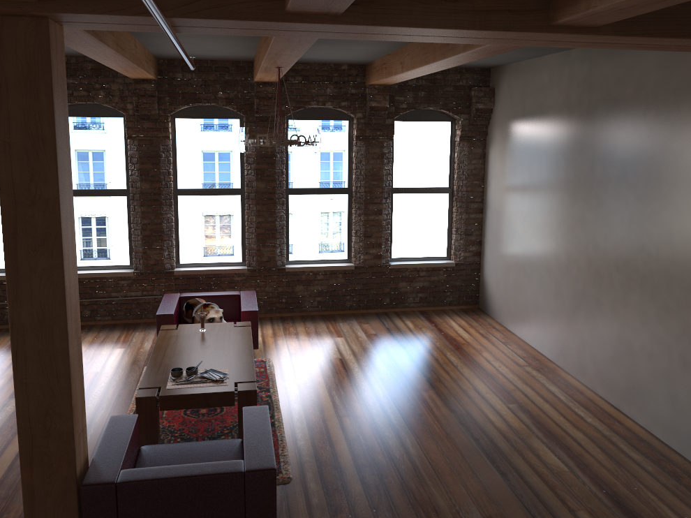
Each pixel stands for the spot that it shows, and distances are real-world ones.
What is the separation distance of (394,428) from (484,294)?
391 cm

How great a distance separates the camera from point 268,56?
4953 millimetres

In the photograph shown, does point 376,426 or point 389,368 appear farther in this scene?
point 389,368

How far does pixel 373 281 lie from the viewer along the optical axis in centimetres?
869

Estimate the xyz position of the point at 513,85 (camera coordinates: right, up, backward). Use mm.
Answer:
(2113, 2182, -7679)

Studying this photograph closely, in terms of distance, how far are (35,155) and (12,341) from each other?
3.31ft

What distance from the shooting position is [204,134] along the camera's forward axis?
8.07m

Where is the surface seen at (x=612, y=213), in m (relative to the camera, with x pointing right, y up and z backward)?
(2.50, 0.42, -5.77)

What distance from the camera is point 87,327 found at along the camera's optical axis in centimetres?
798

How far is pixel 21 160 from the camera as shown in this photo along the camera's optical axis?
316 cm

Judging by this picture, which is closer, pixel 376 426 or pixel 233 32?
pixel 233 32

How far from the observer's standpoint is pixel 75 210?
795cm

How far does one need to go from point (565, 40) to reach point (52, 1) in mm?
2839

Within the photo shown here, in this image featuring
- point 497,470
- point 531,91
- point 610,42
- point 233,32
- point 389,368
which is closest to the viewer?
point 233,32

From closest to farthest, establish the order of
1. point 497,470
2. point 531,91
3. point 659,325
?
point 497,470, point 659,325, point 531,91

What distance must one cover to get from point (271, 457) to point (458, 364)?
353 centimetres

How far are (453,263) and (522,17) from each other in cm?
570

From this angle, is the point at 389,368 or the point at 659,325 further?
the point at 389,368

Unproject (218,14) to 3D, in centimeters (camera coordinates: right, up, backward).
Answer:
(-64, 124, -307)

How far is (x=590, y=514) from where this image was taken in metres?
4.25

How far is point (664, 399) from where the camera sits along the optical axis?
5.20 meters

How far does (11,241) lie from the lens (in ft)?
10.6

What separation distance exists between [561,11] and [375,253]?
18.2ft
